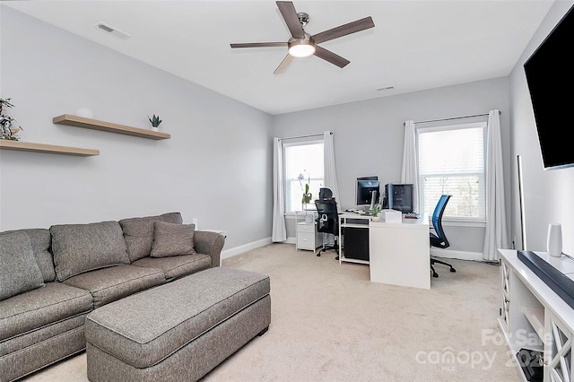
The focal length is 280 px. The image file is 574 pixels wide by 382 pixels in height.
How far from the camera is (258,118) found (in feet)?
18.9

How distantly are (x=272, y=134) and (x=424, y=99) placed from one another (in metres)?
3.01

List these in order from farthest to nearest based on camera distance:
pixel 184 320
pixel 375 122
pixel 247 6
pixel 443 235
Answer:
pixel 375 122 > pixel 443 235 > pixel 247 6 > pixel 184 320

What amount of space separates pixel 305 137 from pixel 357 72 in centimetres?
204

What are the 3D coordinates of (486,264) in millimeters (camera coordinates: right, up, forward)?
(2937, -1089, 4168)

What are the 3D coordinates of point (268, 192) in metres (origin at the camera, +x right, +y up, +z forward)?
(-0.39, -0.03, 6.02)

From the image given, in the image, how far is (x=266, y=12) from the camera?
256 cm

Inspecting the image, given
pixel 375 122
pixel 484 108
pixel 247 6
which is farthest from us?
pixel 375 122

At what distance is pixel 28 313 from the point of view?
1.75m

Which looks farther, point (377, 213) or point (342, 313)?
point (377, 213)

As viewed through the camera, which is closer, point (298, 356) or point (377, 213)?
point (298, 356)

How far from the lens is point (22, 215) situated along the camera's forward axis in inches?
99.7

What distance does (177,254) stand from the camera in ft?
9.91

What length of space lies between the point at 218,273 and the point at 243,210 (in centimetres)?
290

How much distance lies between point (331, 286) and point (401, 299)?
0.79 metres

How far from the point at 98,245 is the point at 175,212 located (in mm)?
1131

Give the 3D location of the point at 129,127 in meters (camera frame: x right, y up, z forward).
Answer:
(-1.75, 0.70, 3.15)

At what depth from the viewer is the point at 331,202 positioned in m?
4.77

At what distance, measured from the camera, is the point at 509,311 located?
2.08 metres

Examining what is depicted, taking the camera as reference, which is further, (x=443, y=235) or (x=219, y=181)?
(x=219, y=181)

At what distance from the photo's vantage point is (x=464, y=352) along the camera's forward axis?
202cm

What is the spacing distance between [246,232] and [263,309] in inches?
123

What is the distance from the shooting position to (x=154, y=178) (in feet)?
12.1
